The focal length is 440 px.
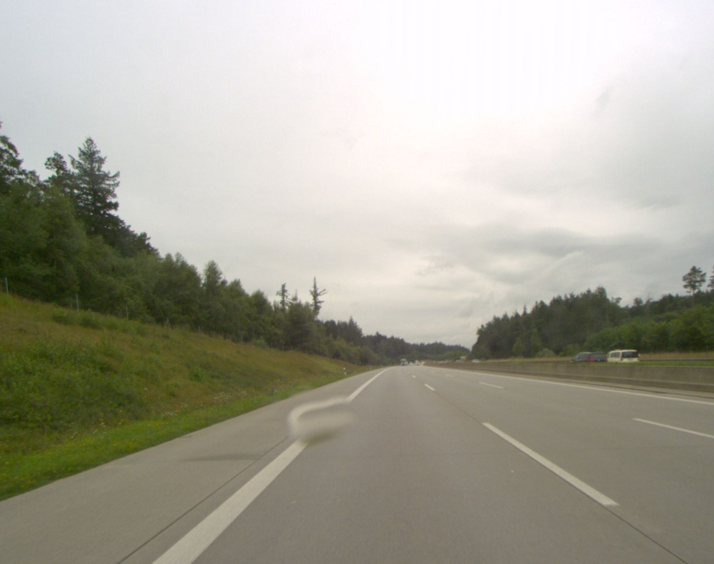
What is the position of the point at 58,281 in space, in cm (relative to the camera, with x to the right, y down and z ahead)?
(-2374, 27, 3790)

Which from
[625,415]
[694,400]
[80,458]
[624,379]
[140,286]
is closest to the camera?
[80,458]

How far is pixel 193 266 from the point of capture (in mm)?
60931

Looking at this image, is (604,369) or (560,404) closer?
(560,404)

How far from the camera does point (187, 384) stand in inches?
925

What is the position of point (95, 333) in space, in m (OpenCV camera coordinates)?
(-15.04, 3.17, 26.71)

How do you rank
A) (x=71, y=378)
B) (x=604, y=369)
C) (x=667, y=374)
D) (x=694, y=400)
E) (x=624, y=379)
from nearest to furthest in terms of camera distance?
(x=694, y=400)
(x=71, y=378)
(x=667, y=374)
(x=624, y=379)
(x=604, y=369)

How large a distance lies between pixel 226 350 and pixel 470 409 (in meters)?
31.9

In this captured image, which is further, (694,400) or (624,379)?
(624,379)

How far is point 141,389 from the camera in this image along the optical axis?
19133 mm

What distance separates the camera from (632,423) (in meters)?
9.64

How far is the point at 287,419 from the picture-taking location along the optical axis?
13.1 meters

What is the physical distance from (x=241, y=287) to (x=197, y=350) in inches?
1810

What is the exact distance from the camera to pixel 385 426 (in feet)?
35.1

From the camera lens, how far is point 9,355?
54.7ft

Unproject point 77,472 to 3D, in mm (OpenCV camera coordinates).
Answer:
(-4281, 2933, 6712)

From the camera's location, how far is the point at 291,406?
54.7ft

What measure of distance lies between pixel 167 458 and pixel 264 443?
6.25 feet

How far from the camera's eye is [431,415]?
495 inches

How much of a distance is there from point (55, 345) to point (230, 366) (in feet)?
45.5

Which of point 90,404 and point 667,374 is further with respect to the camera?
point 667,374

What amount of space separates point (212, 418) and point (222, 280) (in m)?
54.2

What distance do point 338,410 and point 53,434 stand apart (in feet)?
26.1
